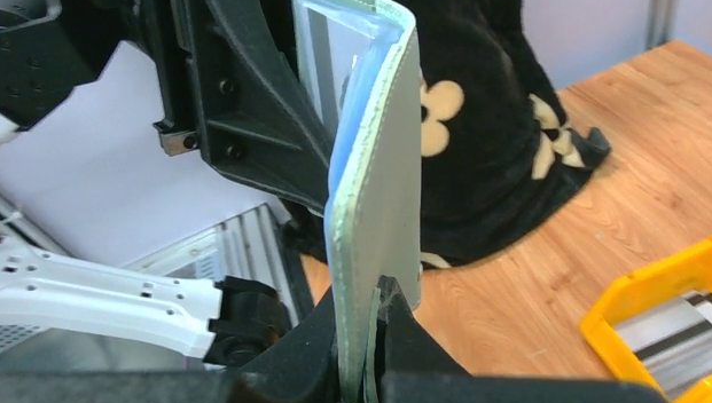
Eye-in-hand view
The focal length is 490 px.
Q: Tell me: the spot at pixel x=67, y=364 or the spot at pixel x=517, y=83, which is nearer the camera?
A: The spot at pixel x=517, y=83
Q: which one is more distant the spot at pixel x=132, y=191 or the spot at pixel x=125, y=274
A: The spot at pixel x=132, y=191
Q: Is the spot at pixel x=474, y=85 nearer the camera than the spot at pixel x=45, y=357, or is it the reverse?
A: The spot at pixel x=474, y=85
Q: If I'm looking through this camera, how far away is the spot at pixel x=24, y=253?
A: 43.0 centimeters
